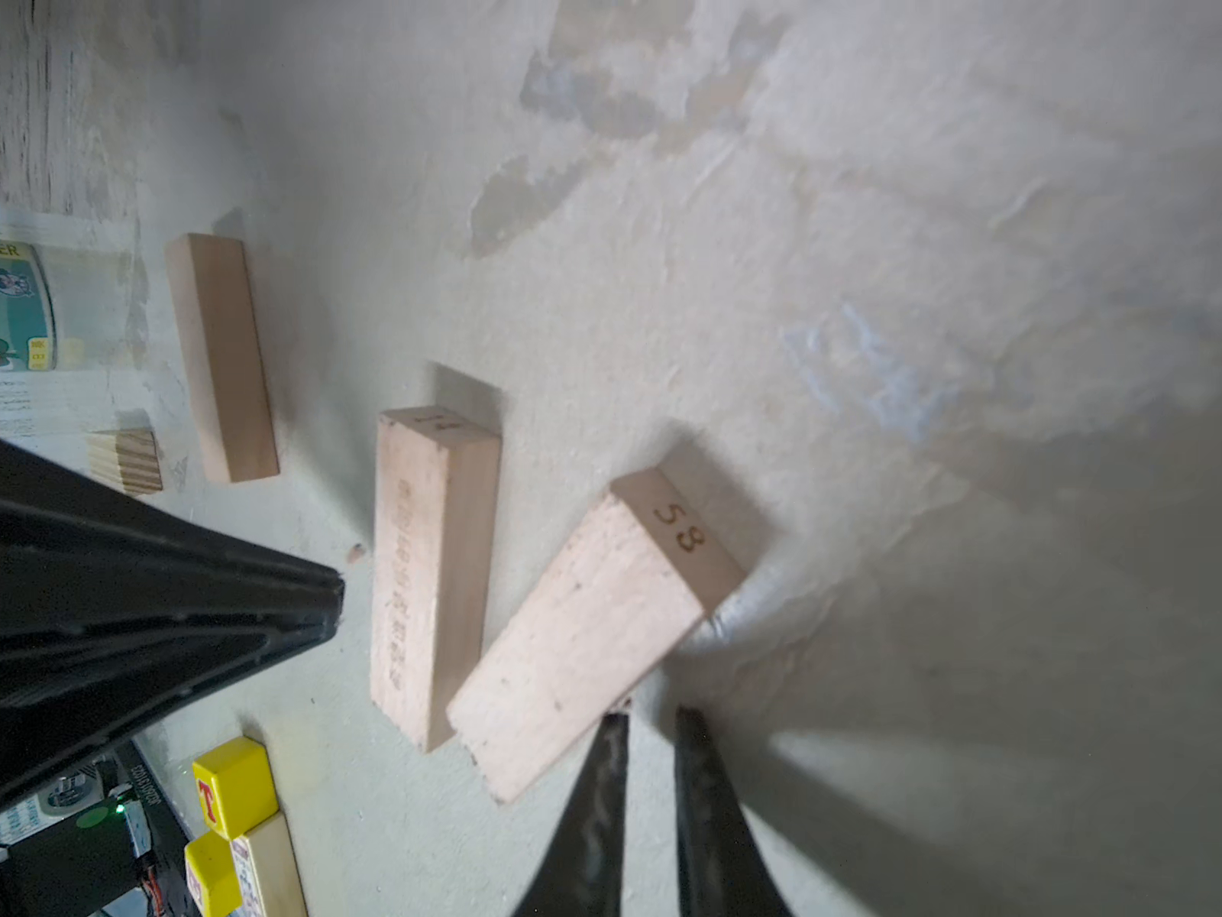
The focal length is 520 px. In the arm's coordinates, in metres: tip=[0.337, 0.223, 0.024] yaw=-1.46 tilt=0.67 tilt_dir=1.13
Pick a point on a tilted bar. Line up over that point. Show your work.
Tilted bar: at (594, 627)
Spot straight below the gripper: (668, 724)
Error right in the picture ~ -0.006 m
Error up in the picture ~ 0.023 m
Picture right, in the arm's axes = (cos(yaw), sin(yaw)) = (cos(-1.46), sin(-1.46)) = (0.111, -0.994)
Picture up, in the arm's axes = (-sin(yaw), cos(yaw)) = (0.994, 0.111)
Move = error right * picture right + error up * picture up = -0.006 * (0.111, -0.994) + 0.023 * (0.994, 0.111) = (0.022, 0.009) m
Goal = tip + move = (0.337, 0.223) + (0.022, 0.009) = (0.359, 0.232) m
Distance to move = sqrt(0.022**2 + 0.009**2) = 0.024 m
Lined up to begin with (within 0.02 m)? 0.024 >= 0.02, so no
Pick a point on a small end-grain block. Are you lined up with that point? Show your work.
Small end-grain block: at (127, 461)
Spot straight below the gripper: (668, 724)
Error right in the picture ~ -0.302 m
Error up in the picture ~ 0.025 m
Picture right, in the arm's axes = (cos(yaw), sin(yaw)) = (cos(-1.46), sin(-1.46)) = (0.111, -0.994)
Picture up, in the arm's axes = (-sin(yaw), cos(yaw)) = (0.994, 0.111)
Move = error right * picture right + error up * picture up = -0.302 * (0.111, -0.994) + 0.025 * (0.994, 0.111) = (-0.009, 0.303) m
Goal = tip + move = (0.337, 0.223) + (-0.009, 0.303) = (0.328, 0.526) m
Distance to move = sqrt((-0.009)**2 + 0.303**2) = 0.303 m
Lined up (within 0.02 m)? 0.303 >= 0.02, so no
